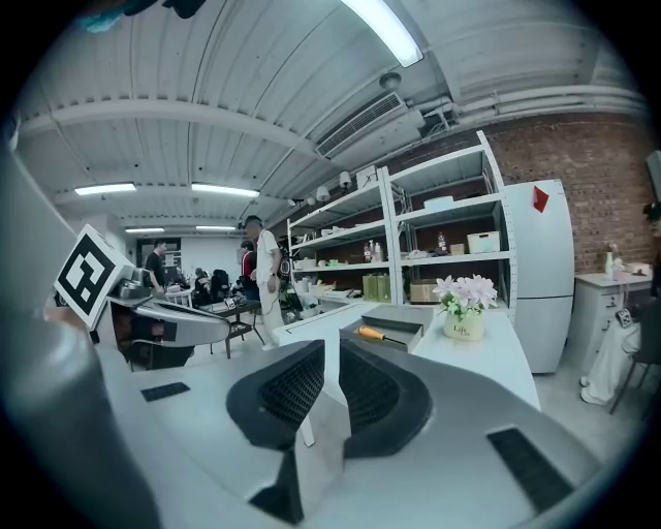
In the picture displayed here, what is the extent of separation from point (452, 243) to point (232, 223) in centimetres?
576.3

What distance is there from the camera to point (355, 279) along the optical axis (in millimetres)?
2551

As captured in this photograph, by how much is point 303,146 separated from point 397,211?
1.580m

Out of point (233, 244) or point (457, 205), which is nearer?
point (457, 205)

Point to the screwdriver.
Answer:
[373, 334]

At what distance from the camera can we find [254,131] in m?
1.409

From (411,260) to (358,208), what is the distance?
1.290 m

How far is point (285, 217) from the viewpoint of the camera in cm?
424.3

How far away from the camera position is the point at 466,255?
973 mm

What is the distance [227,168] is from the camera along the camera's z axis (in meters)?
2.222

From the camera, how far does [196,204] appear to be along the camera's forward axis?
3121 millimetres

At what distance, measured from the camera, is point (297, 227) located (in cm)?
294.3

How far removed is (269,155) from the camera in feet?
7.059

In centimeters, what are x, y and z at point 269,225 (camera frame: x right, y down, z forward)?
(-215.5, -136.4, 508.4)

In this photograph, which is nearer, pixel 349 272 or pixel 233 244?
pixel 349 272

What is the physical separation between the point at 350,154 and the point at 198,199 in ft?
12.063

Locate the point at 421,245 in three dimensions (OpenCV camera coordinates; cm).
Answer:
(111.7, -24.7, 176.7)

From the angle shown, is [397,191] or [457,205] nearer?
[457,205]
